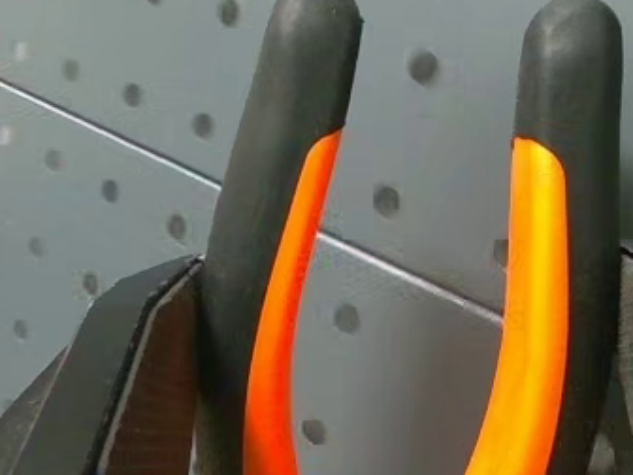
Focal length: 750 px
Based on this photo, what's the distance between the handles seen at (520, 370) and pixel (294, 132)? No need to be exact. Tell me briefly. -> Approximately 4 cm.
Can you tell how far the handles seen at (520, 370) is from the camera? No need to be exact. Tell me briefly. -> Depth: 8 cm.
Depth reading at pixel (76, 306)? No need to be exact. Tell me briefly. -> Approximately 18 cm.
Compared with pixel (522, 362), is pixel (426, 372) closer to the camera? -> No.
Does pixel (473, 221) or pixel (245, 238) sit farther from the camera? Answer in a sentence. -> Pixel (473, 221) sits farther back.
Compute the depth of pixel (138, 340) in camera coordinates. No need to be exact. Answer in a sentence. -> I'd say 8 cm.
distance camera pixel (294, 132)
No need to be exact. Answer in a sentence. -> It's about 9 cm away.
